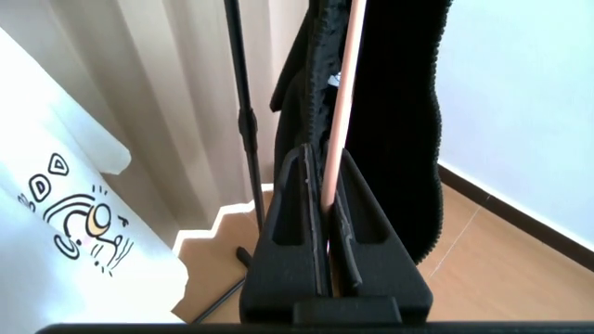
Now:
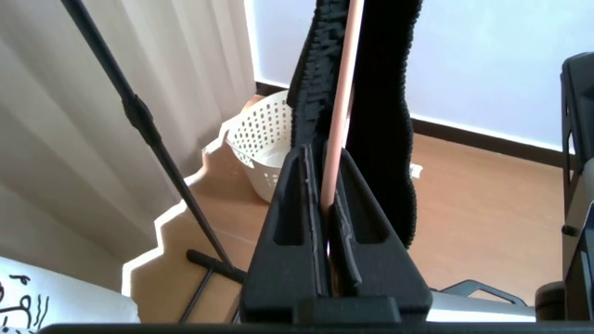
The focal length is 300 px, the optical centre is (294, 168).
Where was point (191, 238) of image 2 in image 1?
[245, 237]
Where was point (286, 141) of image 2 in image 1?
hidden
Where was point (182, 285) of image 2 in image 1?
[223, 276]
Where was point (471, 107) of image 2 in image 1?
[587, 217]
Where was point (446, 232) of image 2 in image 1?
out of view
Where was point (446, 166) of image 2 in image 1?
[532, 270]
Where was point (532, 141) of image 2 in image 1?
out of view
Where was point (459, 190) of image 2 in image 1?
[540, 304]
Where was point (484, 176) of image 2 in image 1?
[581, 302]
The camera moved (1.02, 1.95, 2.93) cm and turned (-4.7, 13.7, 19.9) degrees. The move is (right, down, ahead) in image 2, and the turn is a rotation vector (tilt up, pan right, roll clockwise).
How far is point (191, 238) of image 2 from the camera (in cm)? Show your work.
Match in image 1: (245, 237)
Lens distortion: small
Corrected for the turn = (245, 237) rotated by (4.7, -13.7, -19.9) degrees = (194, 241)
Parallax in x = 194 − 191 = 3 px, too small to triangulate
Depth ≈ 125.4 cm
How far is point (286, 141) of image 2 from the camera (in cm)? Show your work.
Match in image 1: hidden, so can't triangulate
Depth ≈ 139.1 cm
